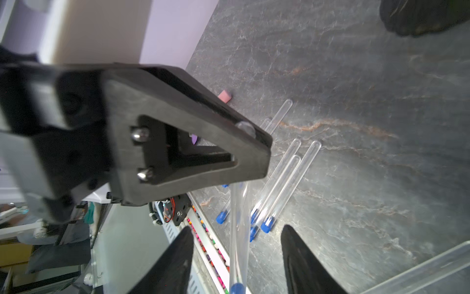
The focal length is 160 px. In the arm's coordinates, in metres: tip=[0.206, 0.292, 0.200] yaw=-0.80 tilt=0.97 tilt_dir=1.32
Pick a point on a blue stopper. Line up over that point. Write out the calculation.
Blue stopper: at (222, 215)
Spot straight below the gripper: (317, 216)
Error right in the image ≈ -0.173 m
Error up in the image ≈ -0.007 m
Image right, in the arm's axes = (cos(yaw), sin(yaw)) = (cos(-0.80), sin(-0.80)) = (0.697, -0.717)
Image up, in the arm's axes = (-sin(yaw), cos(yaw)) = (0.717, 0.697)
Move = error right × image right + error up × image up = -0.173 × (0.697, -0.717) + (-0.007) × (0.717, 0.697) = (-0.126, 0.119) m
Goal = tip + move = (0.206, 0.292) + (-0.126, 0.119) = (0.080, 0.411) m
Distance to move = √((-0.126)² + 0.119²) = 0.173 m
Lined up before moving (within 0.02 m)? 0.173 ≥ 0.02, so no
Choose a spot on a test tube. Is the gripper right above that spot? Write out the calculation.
Test tube: at (289, 187)
Spot straight below the gripper: (317, 216)
Error right in the image ≈ -0.036 m
Error up in the image ≈ 0.040 m
Image right, in the arm's axes = (cos(yaw), sin(yaw)) = (cos(-0.80), sin(-0.80)) = (0.697, -0.717)
Image up, in the arm's axes = (-sin(yaw), cos(yaw)) = (0.717, 0.697)
Move = error right × image right + error up × image up = -0.036 × (0.697, -0.717) + 0.040 × (0.717, 0.697) = (0.004, 0.054) m
Goal = tip + move = (0.206, 0.292) + (0.004, 0.054) = (0.210, 0.346) m
Distance to move = √(0.004² + 0.054²) = 0.054 m
Lined up (within 0.02 m)? 0.054 ≥ 0.02, so no
